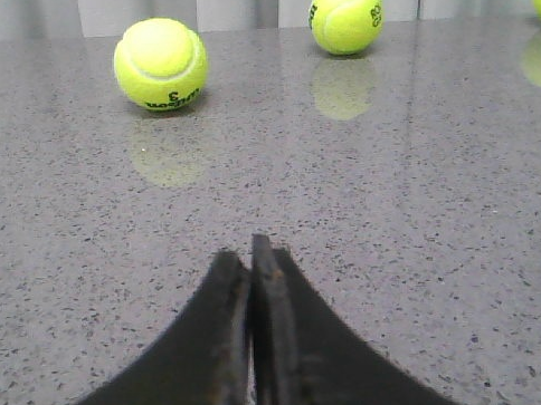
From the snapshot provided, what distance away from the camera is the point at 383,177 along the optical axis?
0.314 meters

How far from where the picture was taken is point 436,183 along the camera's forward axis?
0.304m

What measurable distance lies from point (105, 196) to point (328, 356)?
258 mm

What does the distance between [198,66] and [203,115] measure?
0.121 ft

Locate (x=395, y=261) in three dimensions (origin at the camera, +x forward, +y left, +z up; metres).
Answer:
(0.248, -0.055, -0.026)

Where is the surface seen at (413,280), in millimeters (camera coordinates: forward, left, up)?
(236, -60, -33)

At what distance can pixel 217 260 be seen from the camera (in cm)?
11.1

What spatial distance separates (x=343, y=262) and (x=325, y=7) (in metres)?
0.318

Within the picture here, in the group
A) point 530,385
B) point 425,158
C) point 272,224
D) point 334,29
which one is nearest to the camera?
point 530,385

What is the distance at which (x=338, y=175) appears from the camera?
318mm

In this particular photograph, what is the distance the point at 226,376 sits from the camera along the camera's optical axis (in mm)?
70

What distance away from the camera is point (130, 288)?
24.1 cm

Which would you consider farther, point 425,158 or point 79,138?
point 79,138

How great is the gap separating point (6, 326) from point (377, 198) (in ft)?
0.611

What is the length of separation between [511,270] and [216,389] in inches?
8.00

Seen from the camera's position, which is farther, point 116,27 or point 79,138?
point 116,27

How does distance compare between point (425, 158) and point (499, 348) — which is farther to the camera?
point (425, 158)

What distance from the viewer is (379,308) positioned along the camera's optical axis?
22.3cm

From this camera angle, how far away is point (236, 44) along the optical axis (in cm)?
58.4

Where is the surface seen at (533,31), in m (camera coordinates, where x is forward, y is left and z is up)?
(0.549, -0.261, 0.170)

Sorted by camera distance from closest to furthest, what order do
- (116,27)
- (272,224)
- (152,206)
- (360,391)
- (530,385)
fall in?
(360,391)
(530,385)
(272,224)
(152,206)
(116,27)

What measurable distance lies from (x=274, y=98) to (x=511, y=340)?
0.276 metres

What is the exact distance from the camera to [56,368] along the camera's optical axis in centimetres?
20.4
